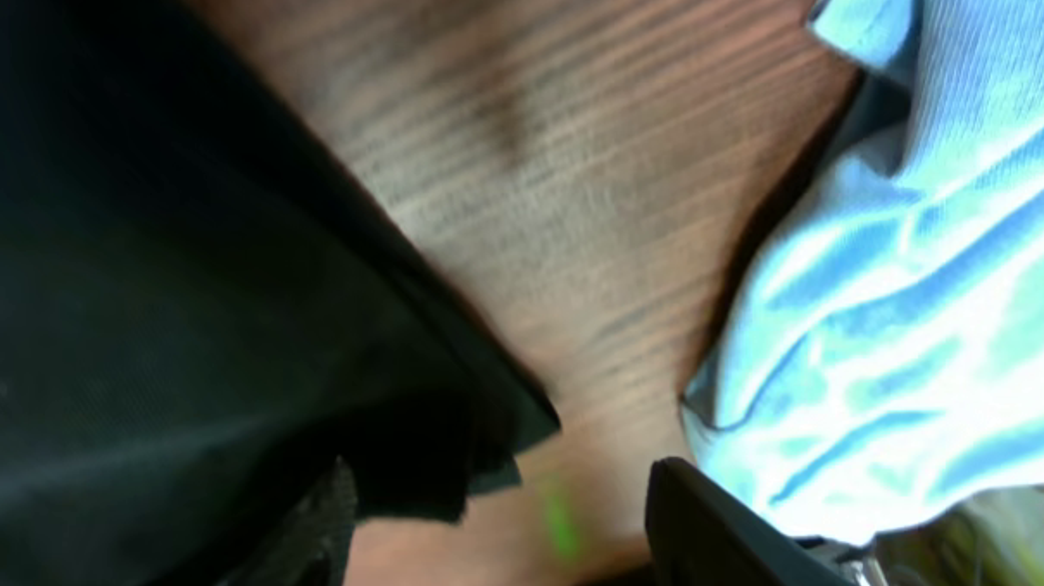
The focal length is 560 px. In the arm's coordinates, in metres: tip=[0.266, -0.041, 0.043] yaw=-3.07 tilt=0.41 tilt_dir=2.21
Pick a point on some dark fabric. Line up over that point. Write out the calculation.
Dark fabric: pixel (214, 336)
Spot straight below the gripper: (450, 284)
Gap right in the picture ≈ -0.051 m
Gap up in the picture ≈ 0.002 m
Picture right, in the arm's axes = (cos(yaw), sin(yaw)) = (cos(-3.07), sin(-3.07)) = (-0.997, -0.072)
Picture up, in the arm's axes = (-sin(yaw), cos(yaw)) = (0.072, -0.997)
Move = gap right × picture right + gap up × picture up = -0.051 × (-0.997, -0.072) + 0.002 × (0.072, -0.997) = (0.051, 0.002) m
Goal = tip + move = (0.266, -0.041) + (0.051, 0.002) = (0.317, -0.039) m
Length of the move = √(0.051² + 0.002²) = 0.051 m
Lined up already (within 0.02 m)? 0.051 ≥ 0.02, so no
